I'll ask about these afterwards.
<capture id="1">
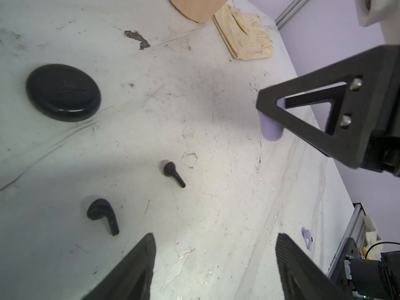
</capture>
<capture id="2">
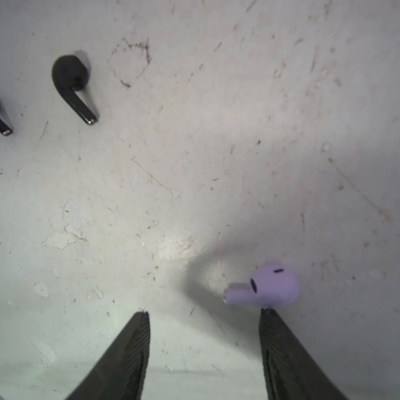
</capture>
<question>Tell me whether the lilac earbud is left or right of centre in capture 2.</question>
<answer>right</answer>
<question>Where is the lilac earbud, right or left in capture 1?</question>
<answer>right</answer>
